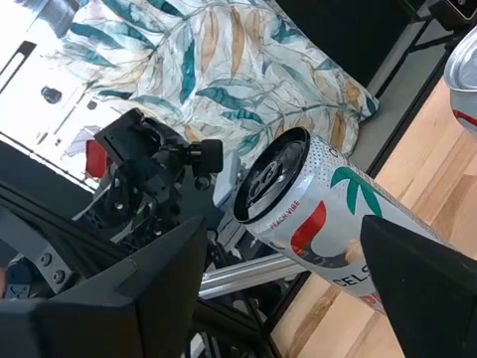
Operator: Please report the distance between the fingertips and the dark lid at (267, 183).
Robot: 4.1 cm.
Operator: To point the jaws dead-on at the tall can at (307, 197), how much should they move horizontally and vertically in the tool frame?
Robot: Right by 0.8 cm; up by 0.2 cm.
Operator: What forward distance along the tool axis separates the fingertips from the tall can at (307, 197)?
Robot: 2.5 cm.
